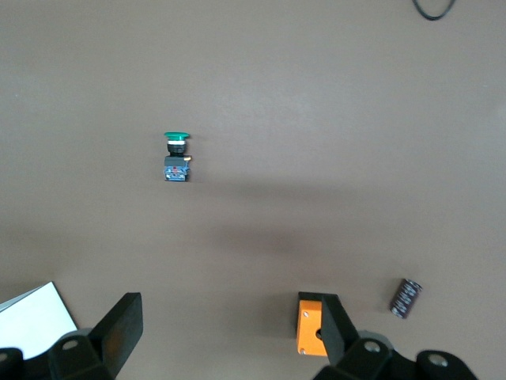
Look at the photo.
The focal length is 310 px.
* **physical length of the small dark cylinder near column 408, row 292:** 2.5 inches
